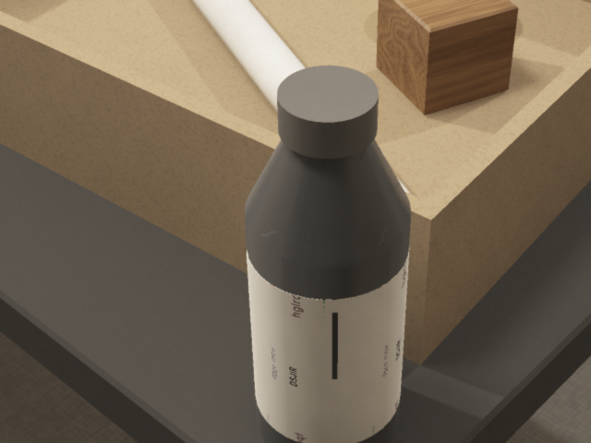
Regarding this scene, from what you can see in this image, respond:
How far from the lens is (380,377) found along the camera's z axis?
385 mm

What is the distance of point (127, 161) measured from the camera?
1.644 ft

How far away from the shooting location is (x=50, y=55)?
1.624 ft

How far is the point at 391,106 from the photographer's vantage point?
1.897 ft

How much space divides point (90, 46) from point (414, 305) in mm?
285

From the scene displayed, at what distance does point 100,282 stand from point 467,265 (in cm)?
15.7

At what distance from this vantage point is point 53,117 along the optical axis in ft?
1.710

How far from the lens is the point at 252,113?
575 millimetres

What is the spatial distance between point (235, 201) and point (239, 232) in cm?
1.6

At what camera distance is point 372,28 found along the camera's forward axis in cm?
63.7

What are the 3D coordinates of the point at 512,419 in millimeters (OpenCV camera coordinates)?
(86, 78, 446)

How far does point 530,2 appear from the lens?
25.83 inches

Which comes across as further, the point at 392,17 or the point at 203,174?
the point at 392,17

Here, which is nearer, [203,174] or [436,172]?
[203,174]

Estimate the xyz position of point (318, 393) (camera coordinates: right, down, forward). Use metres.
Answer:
(0.008, 0.058, 0.380)

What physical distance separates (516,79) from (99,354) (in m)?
0.272
